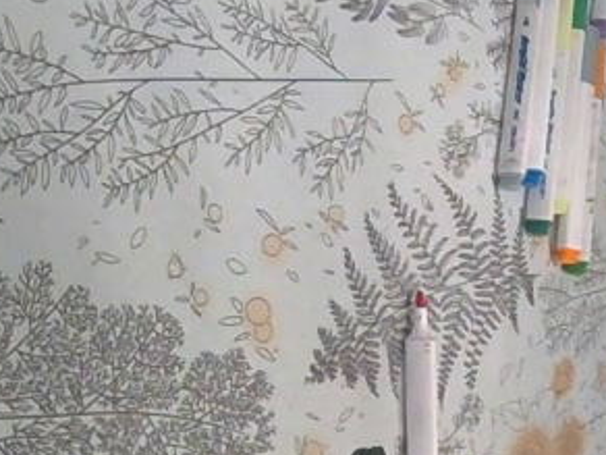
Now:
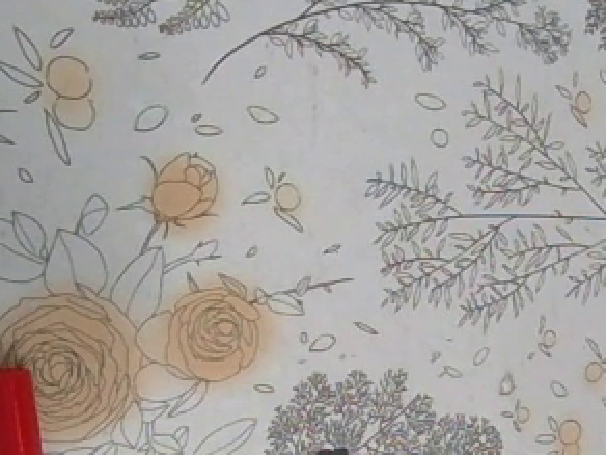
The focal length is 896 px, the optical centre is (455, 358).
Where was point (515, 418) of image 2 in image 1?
[193, 302]
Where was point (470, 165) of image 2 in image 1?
[81, 23]
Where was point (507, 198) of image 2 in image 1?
[134, 60]
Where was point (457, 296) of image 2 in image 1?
[96, 172]
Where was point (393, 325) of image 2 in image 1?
[21, 210]
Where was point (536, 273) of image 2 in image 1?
[186, 142]
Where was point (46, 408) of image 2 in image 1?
out of view
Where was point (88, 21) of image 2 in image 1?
out of view
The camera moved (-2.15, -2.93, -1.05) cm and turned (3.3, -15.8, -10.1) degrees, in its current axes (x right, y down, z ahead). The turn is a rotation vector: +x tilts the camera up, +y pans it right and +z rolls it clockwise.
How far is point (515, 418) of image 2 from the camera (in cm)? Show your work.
Same point in image 1: (193, 302)
Lens distortion: small
Without the rotation = (193, 302) rotated by (-3.3, 15.8, 10.1) degrees = (455, 333)
Disparity in y = 333 - 418 = -85 px
Pixels from centre = 333 - 358 = -25 px
Depth = (focal length · move down - pixels from centre · move ahead) / disparity = (896 · (-2.93) - (-25) · (-1.05)) / (-85) = (-2625.28 - 26.25) / (-85) = -2651.53 / (-85) = 31.2 cm
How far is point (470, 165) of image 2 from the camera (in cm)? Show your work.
Same point in image 1: (81, 23)
Lens distortion: small
Without the rotation = (81, 23) rotated by (-3.3, 15.8, 10.1) degrees = (404, 65)
Disparity in y = 65 - 165 = -100 px
Pixels from centre = 65 - 358 = -293 px
Depth = (focal length · move down - pixels from centre · move ahead) / disparity = (896 · (-2.93) - (-293) · (-1.05)) / (-100) = (-2625.28 - 307.65) / (-100) = -2932.93 / (-100) = 29.3 cm
